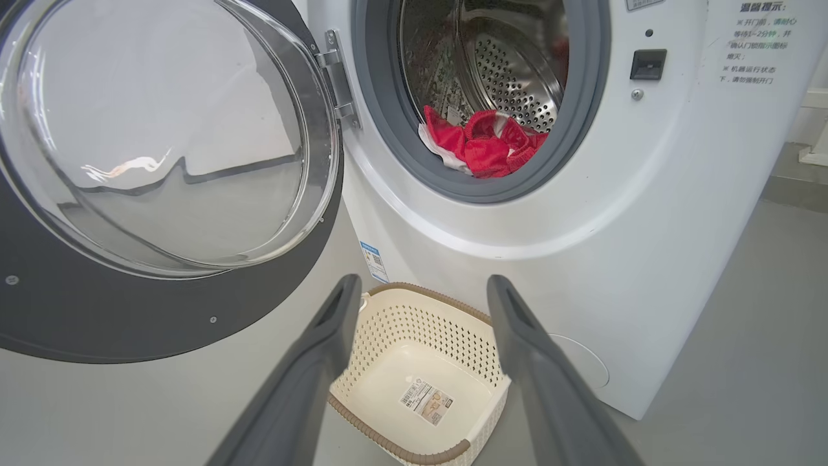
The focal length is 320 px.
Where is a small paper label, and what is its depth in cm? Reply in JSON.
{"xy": [427, 400], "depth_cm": 50.0}
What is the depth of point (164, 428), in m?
0.520
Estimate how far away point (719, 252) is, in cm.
24.5
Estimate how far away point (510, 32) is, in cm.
57.1
